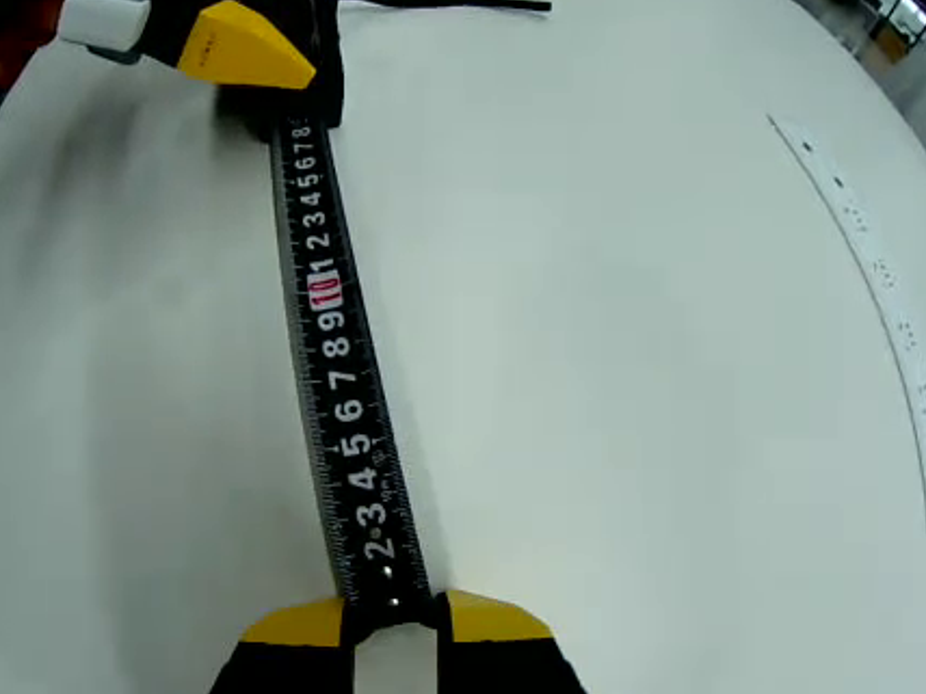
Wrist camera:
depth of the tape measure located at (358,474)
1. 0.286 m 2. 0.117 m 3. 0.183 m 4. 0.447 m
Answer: 2
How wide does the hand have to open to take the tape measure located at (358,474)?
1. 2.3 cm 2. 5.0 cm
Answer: 1
